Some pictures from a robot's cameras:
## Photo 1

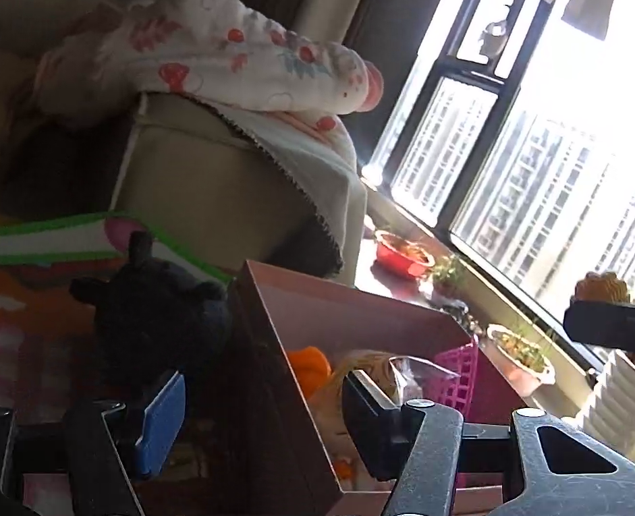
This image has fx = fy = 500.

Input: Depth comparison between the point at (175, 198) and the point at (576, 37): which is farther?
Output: The point at (576, 37)
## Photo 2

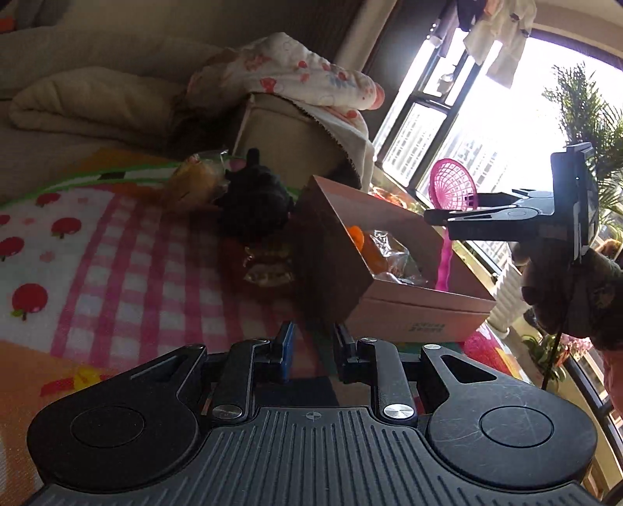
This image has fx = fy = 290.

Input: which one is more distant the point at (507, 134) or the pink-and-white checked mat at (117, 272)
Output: The point at (507, 134)
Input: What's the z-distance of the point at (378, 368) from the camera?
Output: 0.08 metres
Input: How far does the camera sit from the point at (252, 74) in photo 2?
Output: 0.44 metres
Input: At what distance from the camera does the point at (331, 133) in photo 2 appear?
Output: 0.44 metres
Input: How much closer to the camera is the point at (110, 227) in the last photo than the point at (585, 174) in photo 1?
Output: 2.04 metres
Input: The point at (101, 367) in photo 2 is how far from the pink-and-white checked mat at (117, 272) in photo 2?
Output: 0.08 metres
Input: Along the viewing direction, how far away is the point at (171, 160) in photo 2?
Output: 0.39 metres
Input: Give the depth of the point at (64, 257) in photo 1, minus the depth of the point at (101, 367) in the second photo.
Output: 0.23 metres
